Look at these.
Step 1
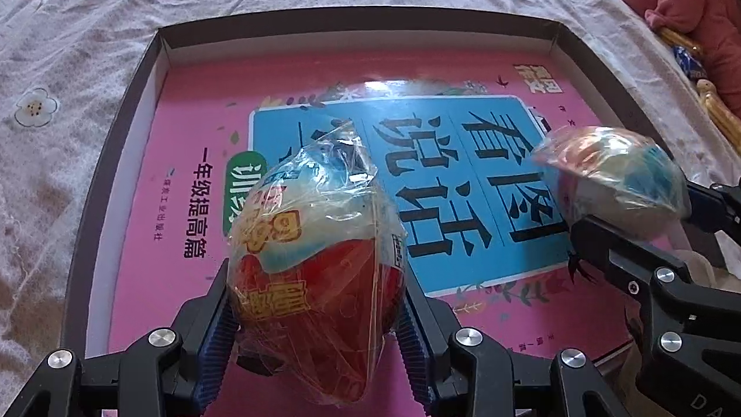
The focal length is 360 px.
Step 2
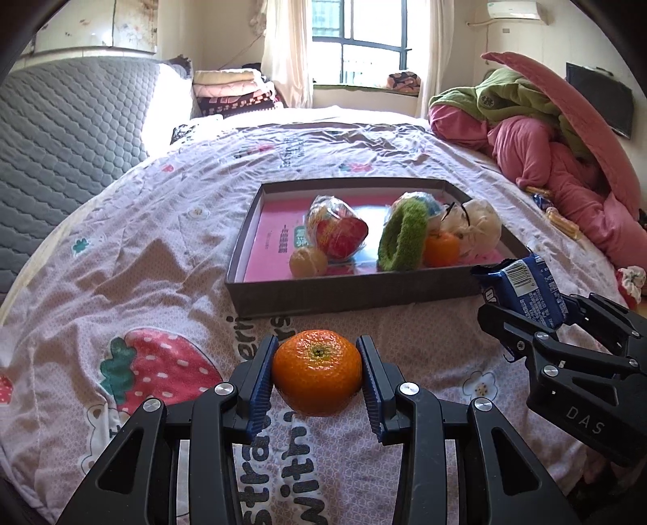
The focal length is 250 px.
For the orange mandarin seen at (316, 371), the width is 3.6 centimeters.
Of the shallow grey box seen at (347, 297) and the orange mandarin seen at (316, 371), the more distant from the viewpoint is the shallow grey box.
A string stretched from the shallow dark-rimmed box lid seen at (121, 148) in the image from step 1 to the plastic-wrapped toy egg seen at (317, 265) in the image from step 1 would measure 12.4 centimeters.
